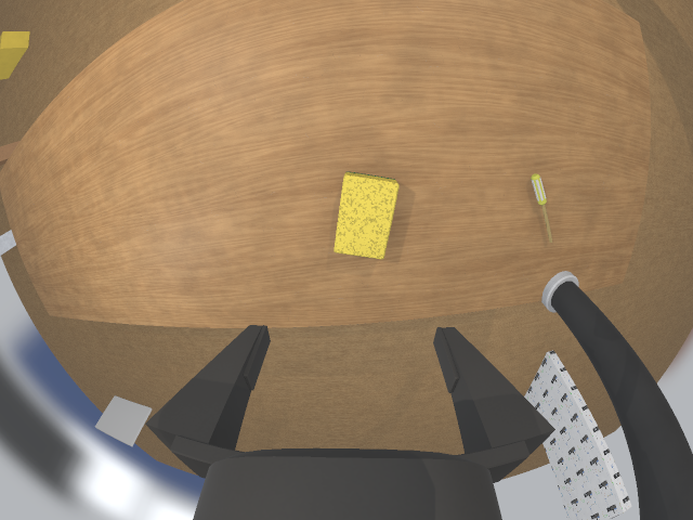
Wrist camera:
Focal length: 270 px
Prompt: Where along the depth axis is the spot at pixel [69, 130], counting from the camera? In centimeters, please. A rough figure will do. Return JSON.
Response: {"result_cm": 32}

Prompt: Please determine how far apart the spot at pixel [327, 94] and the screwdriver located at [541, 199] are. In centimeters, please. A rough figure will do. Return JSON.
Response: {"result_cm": 36}

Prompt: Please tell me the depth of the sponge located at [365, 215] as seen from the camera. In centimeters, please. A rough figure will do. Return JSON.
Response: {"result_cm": 36}

